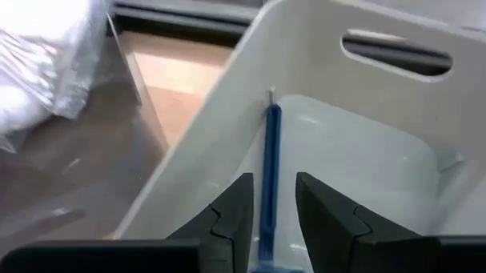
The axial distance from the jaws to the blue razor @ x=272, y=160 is 6 centimeters.
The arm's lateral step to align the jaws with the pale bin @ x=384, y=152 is 8 centimeters to the right.
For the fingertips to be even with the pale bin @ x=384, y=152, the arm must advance 7 centimeters.
